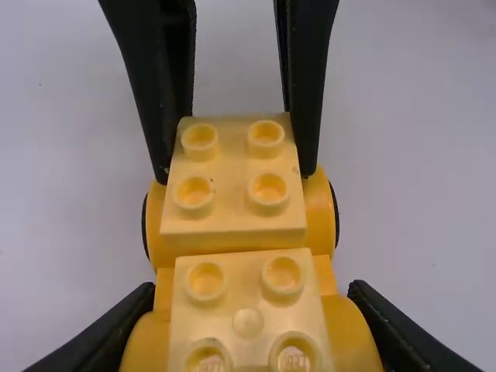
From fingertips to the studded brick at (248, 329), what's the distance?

36 millimetres

